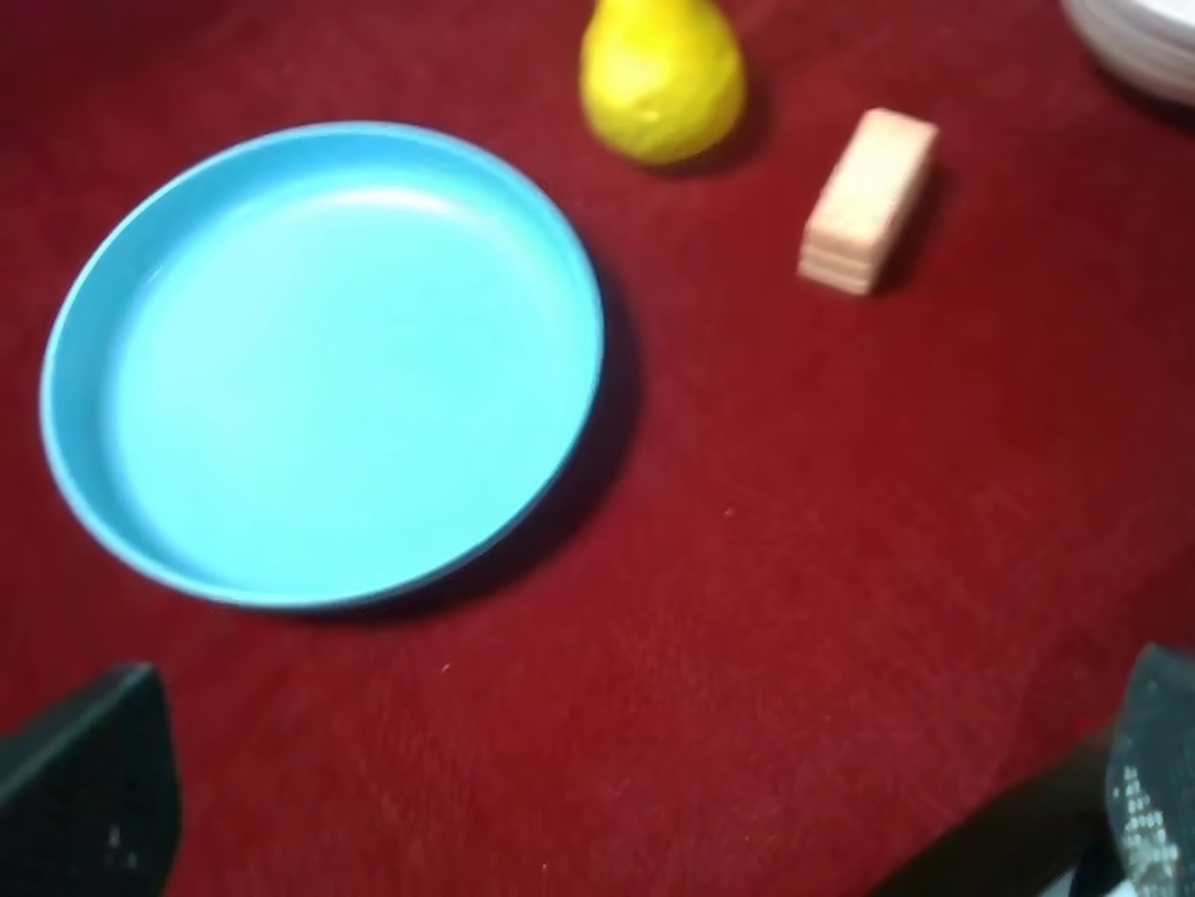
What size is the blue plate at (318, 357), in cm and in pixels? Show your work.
True span: about 21.1 cm
Opposite edges: (43, 366), (602, 366)
Span in pixels = 602 - 43 = 559 px
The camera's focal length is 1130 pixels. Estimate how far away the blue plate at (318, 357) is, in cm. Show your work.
Distance from the camera = focal length * true span / span in pixels = 1130 * 21.1 / 559 = 42.7 cm
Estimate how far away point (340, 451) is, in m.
0.441
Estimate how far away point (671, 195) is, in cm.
48.6
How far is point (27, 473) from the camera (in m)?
0.452
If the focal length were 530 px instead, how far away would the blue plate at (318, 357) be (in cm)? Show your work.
Distance from the camera = focal length * true span / span in pixels = 530 * 21.1 / 559 = 20.0 cm
